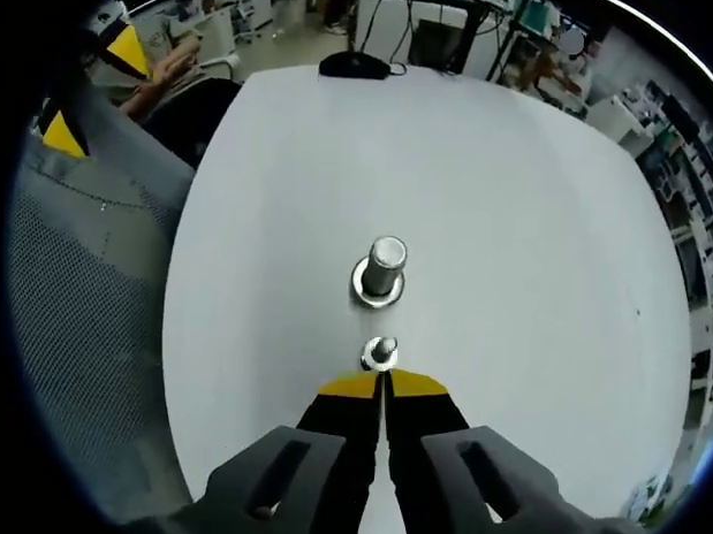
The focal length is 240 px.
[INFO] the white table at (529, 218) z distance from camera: 21 cm
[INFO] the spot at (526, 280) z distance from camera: 19 cm
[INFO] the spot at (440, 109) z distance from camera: 27 cm
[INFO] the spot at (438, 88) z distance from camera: 30 cm
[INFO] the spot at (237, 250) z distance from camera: 19 cm
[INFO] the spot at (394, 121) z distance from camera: 25 cm
